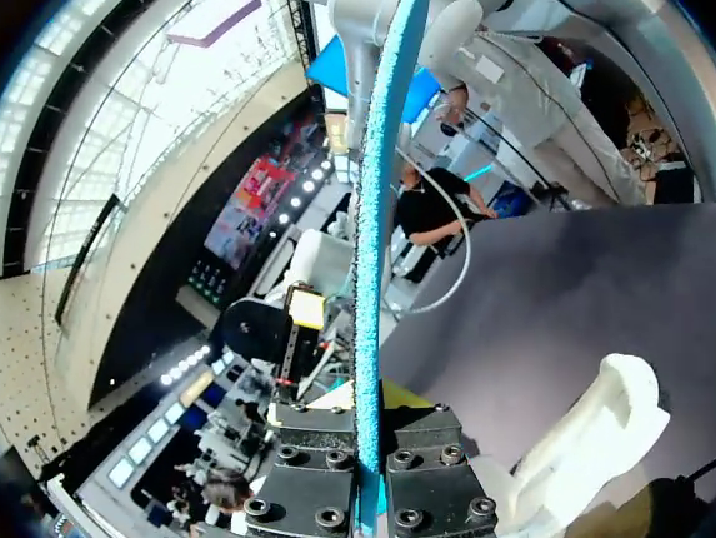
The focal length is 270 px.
[request] What's the distance to point <574, 337> from the camera position in centimeters?
[reply] 27.2 cm
[request] Is point <404, 277> set back farther from the camera than the insole at pixel <371, 223>? Answer yes or no.
[reply] yes
[request] How far away from the viewer does point <310, 98> sit in centimeters?
[reply] 582.1 cm
[request] What is the direct line distance between point <574, 337> and the insole at pixel <371, 223> in centimeters?
[reply] 37.9 cm
